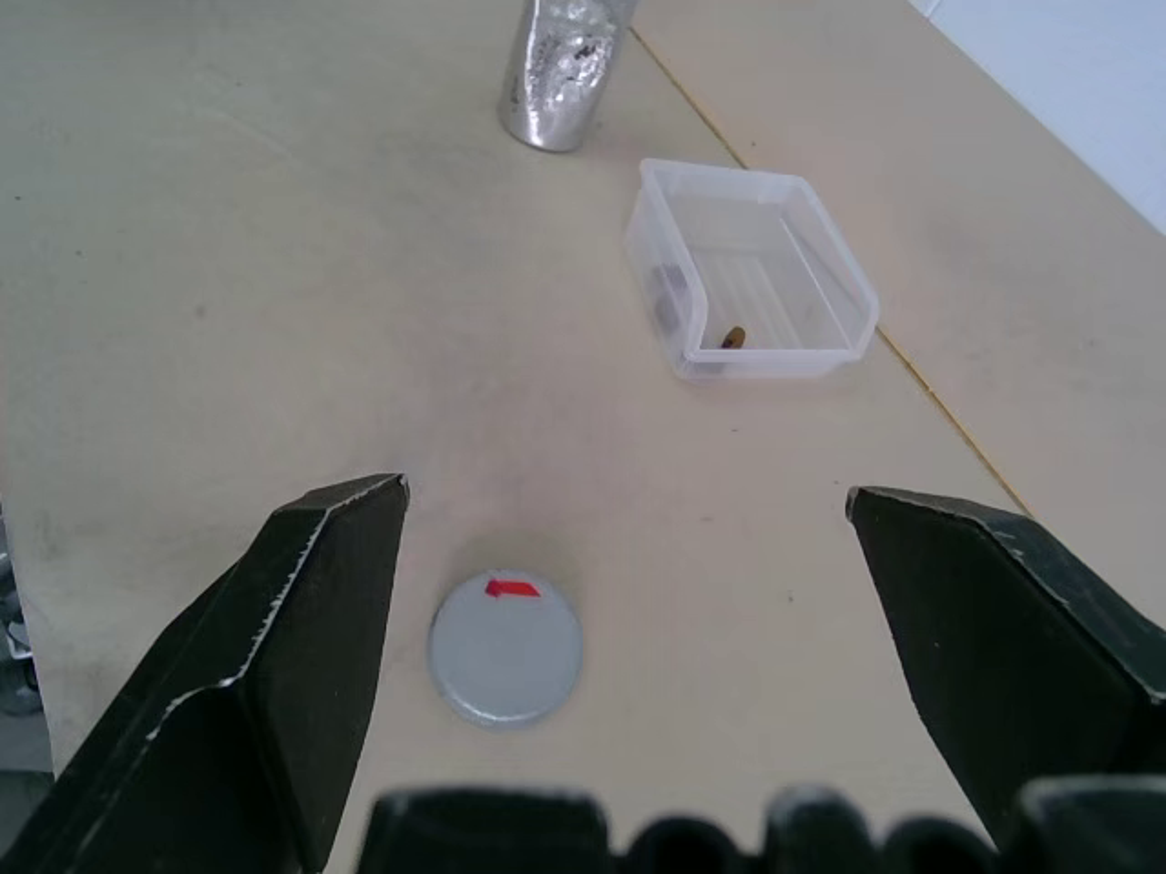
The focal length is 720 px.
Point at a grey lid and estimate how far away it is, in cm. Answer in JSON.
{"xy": [503, 636], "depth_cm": 23.6}
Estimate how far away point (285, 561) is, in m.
0.068
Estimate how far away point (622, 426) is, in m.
0.308
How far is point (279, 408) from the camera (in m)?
0.261
